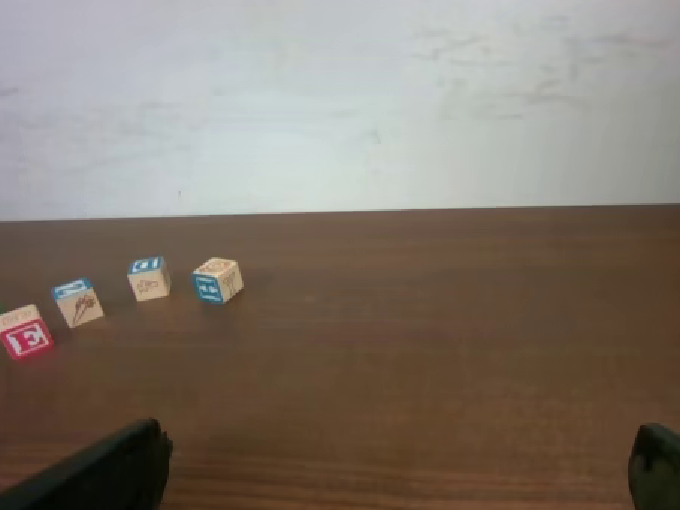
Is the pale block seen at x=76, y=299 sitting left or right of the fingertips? Left
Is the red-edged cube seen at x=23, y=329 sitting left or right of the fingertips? Left
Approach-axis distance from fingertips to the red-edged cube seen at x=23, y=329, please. Around 0.268 metres
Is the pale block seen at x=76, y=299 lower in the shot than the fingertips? No
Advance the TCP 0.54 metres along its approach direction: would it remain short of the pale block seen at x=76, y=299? No
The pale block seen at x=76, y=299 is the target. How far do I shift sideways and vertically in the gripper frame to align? Left by 0.292 metres, down by 0.137 metres
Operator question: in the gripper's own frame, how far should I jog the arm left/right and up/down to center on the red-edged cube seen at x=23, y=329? Left by 0.312 metres, down by 0.142 metres
